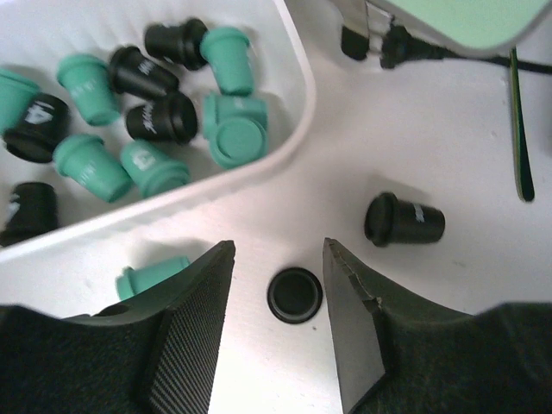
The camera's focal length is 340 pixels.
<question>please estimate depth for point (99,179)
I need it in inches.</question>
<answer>roughly 8.7 inches</answer>
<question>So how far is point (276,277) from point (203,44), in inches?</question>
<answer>roughly 6.6 inches</answer>
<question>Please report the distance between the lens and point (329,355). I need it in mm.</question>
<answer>roughly 220 millimetres</answer>
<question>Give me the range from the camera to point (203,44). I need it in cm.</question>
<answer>roughly 23.4 centimetres</answer>
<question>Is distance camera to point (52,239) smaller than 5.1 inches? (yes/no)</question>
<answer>no</answer>
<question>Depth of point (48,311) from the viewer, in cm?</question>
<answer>roughly 23.1 centimetres</answer>
